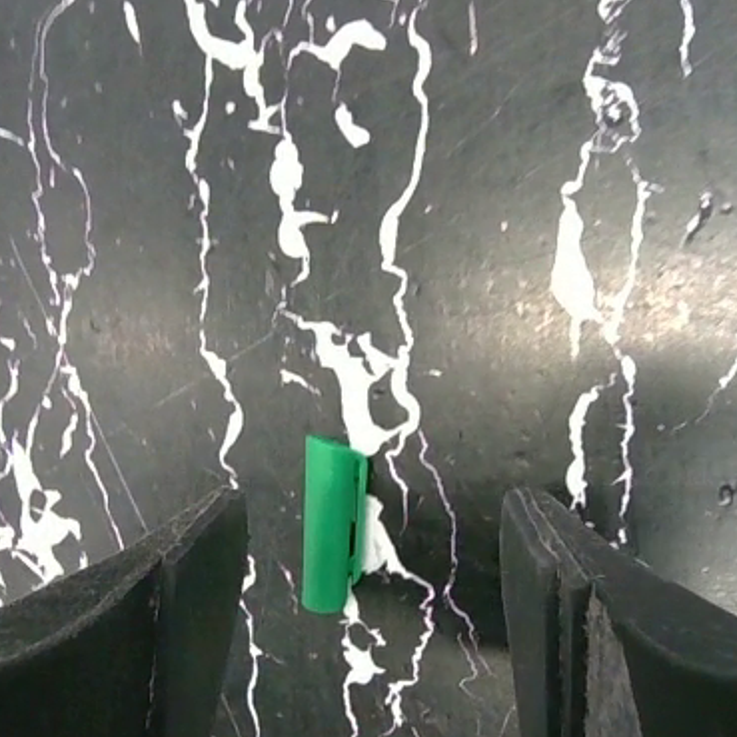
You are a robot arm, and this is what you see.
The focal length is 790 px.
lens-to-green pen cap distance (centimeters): 19
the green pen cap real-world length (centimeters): 4
